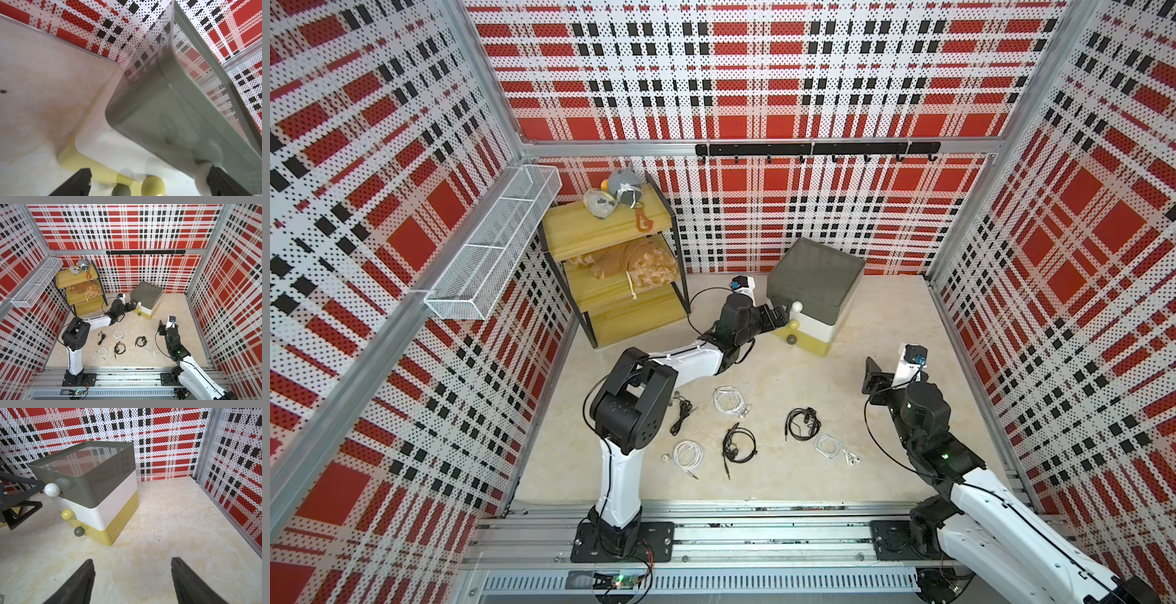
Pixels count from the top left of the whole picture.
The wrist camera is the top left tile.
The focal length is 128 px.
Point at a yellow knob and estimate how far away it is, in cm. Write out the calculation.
Position in the image: (152, 190)
Edge pixels: (141, 190), (165, 190)
Span in pixels = 165 - 141 = 24 px
Physical span: about 2.9 cm
Depth = focal length * physical span / span in pixels = 128 * 2.9 / 24 = 15.5 cm
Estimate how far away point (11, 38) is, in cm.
21.4
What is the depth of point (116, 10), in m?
0.297
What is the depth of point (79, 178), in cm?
8.2
